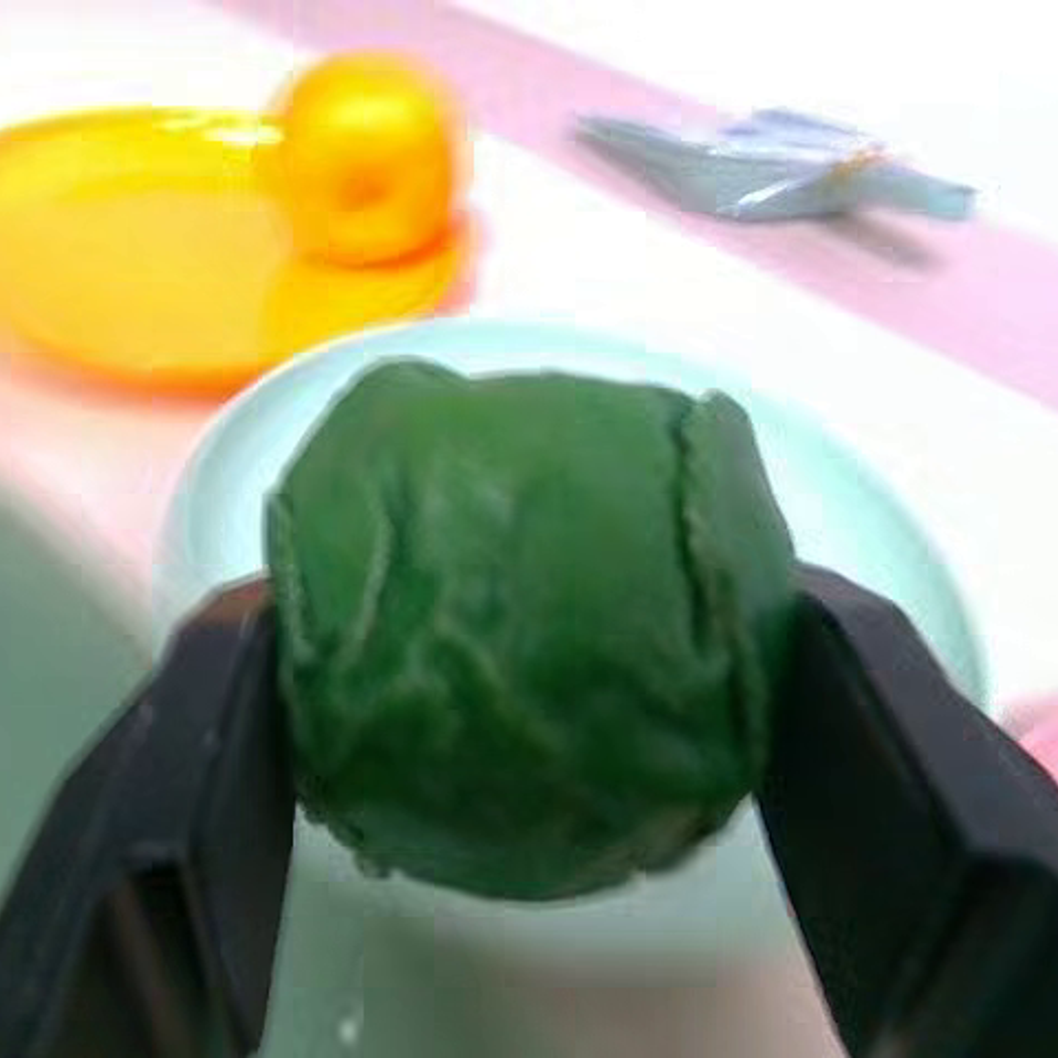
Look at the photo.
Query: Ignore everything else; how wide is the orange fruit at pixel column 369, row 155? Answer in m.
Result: 0.072 meters.
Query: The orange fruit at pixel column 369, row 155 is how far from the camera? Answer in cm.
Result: 31.5 centimeters.
